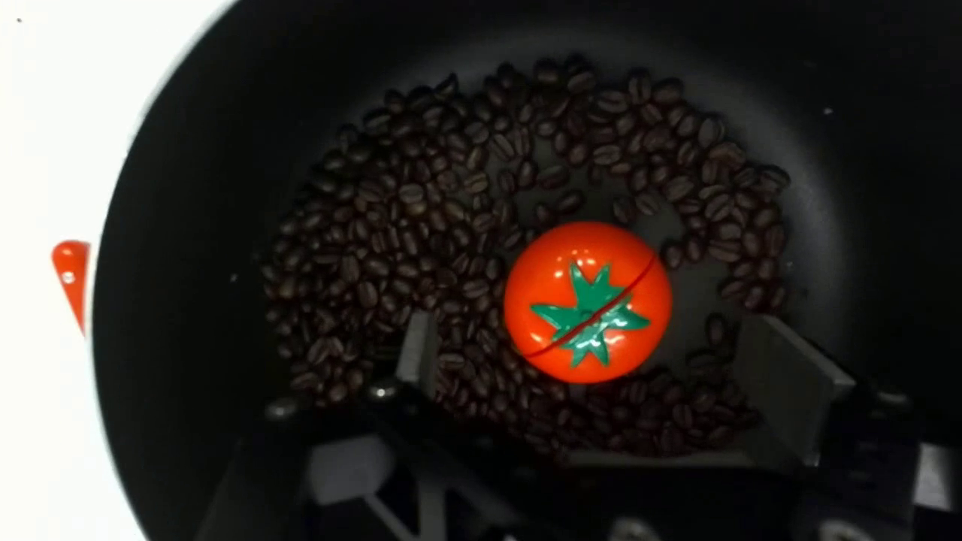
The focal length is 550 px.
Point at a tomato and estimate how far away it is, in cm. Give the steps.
Location: (589, 290)
Endpoints: (504, 302), (671, 302)
Span in pixels = 671 - 504 = 167 px
Actual span ≈ 6.0 cm
Depth = focal length * actual span / span in pixels = 550 * 6.0 / 167 = 19.8 cm
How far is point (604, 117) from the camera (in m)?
0.21
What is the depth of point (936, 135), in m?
0.16
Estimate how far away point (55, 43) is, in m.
0.24
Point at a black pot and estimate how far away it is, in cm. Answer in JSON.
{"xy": [830, 77], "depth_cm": 17.4}
